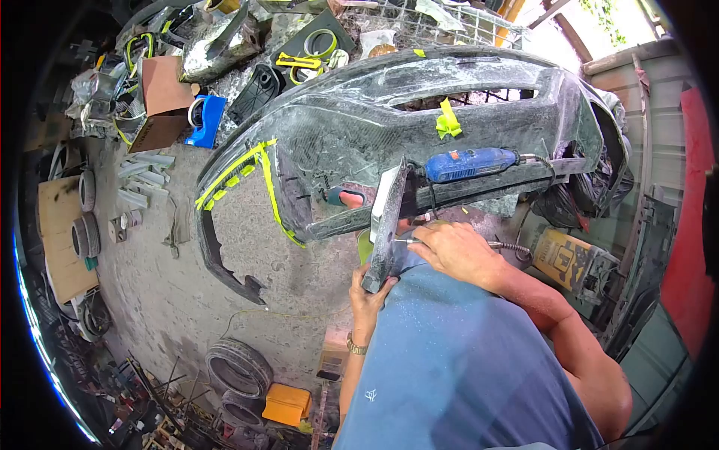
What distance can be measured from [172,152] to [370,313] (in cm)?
207.6

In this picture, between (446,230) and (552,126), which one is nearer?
(446,230)

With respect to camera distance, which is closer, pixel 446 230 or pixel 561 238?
pixel 446 230

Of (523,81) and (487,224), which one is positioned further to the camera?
(487,224)

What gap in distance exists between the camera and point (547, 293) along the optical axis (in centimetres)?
26.9

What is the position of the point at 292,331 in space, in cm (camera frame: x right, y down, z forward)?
(-62.0, 85.7, 161.9)

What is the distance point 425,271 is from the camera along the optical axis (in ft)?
1.28

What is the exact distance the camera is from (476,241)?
0.30 metres

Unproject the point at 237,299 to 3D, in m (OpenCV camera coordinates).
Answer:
(-1.107, 0.630, 1.607)

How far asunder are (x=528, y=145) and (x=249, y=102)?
0.72m

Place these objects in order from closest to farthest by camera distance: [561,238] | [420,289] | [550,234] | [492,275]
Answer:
1. [492,275]
2. [420,289]
3. [561,238]
4. [550,234]

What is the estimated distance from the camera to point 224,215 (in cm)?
142.0

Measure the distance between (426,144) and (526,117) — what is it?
0.23 m

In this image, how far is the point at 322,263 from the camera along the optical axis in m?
1.46

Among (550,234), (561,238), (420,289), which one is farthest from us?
(550,234)

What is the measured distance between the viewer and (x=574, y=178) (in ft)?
3.21

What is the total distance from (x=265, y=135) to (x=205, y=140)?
0.29 meters

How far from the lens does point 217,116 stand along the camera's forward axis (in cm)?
51.6

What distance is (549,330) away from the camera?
0.27 metres

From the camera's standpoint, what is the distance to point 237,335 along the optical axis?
5.509 ft

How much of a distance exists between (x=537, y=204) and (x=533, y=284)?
136.3 centimetres

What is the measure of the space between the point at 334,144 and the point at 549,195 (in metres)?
1.39

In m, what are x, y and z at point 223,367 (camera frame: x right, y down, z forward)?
(-1.571, 1.539, 1.719)
